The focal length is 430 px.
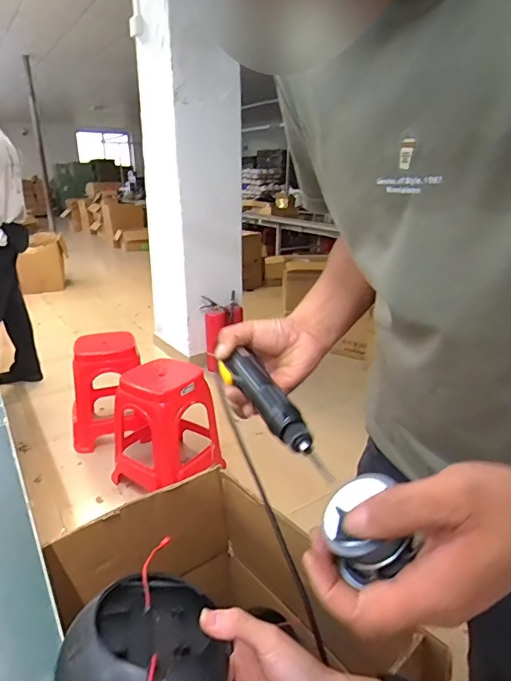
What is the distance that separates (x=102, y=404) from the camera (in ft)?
7.587

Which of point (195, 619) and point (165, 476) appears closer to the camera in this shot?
point (195, 619)

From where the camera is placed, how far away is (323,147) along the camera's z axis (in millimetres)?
445

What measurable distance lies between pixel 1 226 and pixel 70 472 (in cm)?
130.5

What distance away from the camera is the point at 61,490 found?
172.0 centimetres

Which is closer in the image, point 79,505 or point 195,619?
point 195,619

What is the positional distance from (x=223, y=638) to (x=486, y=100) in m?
0.431

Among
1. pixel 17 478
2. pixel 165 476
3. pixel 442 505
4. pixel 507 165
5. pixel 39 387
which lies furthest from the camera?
pixel 39 387

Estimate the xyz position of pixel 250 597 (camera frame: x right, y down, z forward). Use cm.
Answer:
(-1.0, 52.0, 87.6)

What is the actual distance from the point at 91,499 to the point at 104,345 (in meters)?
0.637

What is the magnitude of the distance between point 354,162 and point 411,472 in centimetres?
40.6

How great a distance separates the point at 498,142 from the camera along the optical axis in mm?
275

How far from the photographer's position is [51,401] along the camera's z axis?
2.539 m

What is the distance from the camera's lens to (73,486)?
5.714ft

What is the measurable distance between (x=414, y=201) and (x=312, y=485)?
5.296ft

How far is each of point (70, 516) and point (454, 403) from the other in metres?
1.610

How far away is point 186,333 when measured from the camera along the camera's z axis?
271.4 centimetres

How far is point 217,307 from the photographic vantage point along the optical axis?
266.1 centimetres

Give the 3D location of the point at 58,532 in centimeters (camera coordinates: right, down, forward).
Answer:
(-69.0, 67.2, 152.0)

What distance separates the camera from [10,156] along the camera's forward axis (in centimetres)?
218.4

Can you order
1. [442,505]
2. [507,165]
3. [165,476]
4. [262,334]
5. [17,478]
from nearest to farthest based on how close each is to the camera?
1. [442,505]
2. [507,165]
3. [262,334]
4. [17,478]
5. [165,476]

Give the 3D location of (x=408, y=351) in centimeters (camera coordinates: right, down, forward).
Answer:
(15.2, 1.1, 43.0)
